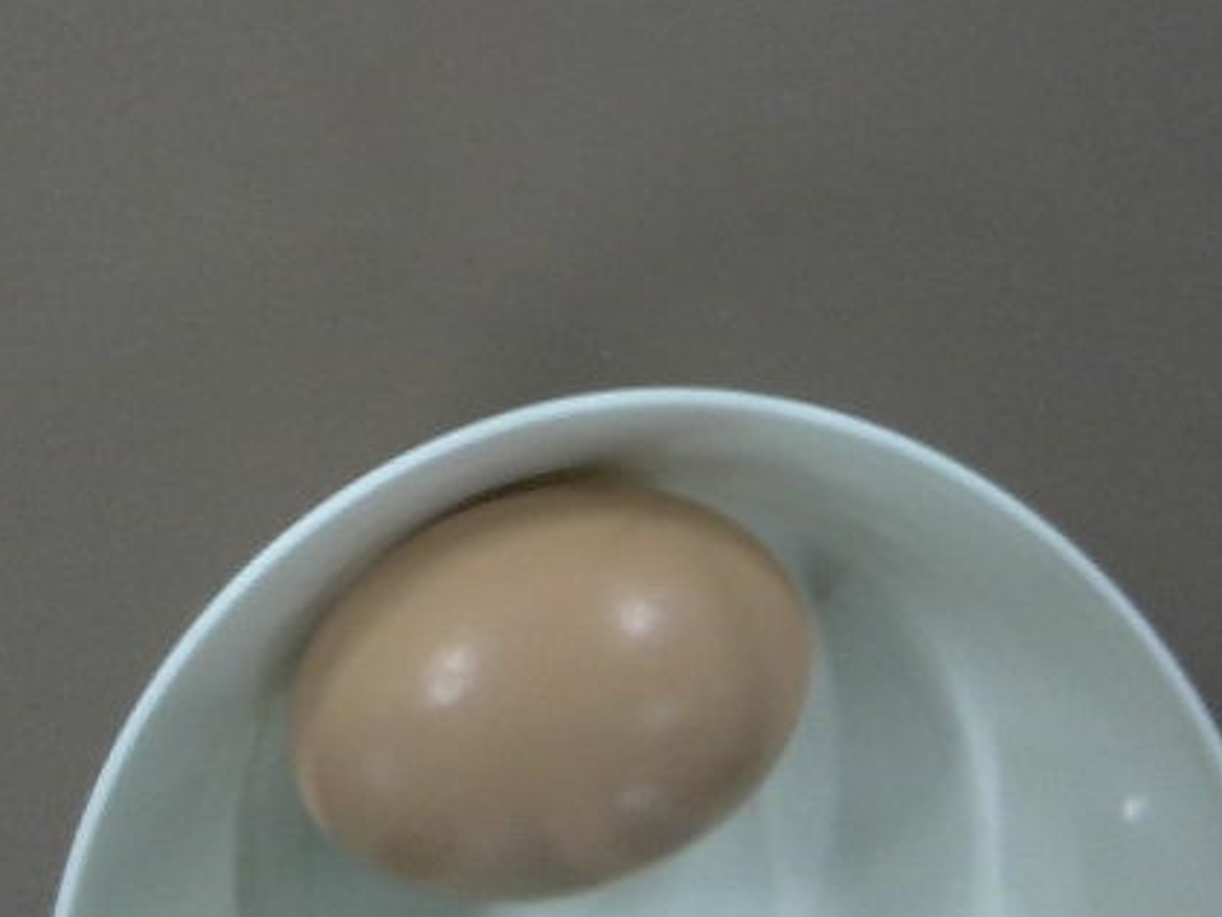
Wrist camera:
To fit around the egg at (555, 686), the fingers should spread 0.042 m.
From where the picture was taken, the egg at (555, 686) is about 0.139 m away.
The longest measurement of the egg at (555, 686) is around 0.060 m.
